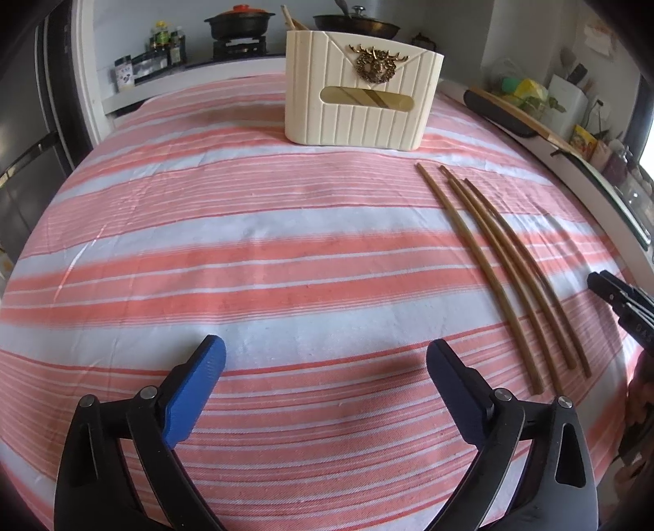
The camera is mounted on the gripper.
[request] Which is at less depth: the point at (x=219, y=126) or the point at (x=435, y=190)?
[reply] the point at (x=435, y=190)
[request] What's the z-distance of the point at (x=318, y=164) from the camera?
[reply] ~21.2 cm
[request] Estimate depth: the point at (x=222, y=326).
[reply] ~11.7 cm
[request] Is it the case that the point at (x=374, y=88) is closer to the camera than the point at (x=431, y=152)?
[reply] yes
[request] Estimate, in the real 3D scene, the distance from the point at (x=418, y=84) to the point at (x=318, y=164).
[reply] ~13.7 cm
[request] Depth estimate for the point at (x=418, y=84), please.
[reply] ~18.8 cm
